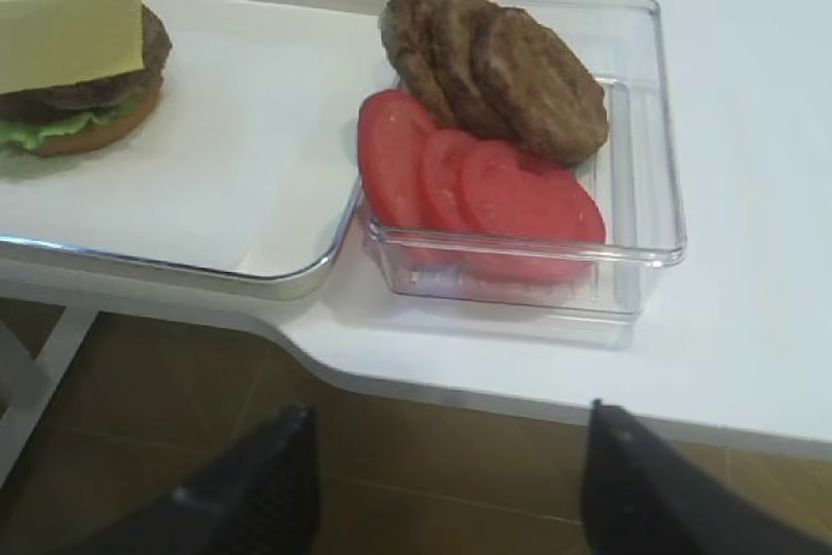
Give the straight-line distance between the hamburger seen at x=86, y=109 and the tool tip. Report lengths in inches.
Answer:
13.1 inches
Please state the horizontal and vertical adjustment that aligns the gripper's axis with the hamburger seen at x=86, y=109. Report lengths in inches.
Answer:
7.4 inches left / 1.6 inches up
